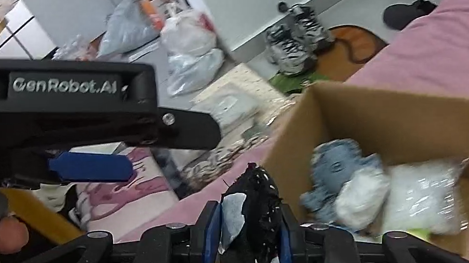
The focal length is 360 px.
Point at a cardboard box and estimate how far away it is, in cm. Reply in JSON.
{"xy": [406, 127], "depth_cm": 25.4}
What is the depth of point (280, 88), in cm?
117.3
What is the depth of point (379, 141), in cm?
28.2
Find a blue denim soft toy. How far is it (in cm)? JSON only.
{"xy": [336, 160], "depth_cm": 28.6}
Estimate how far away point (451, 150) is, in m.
0.24
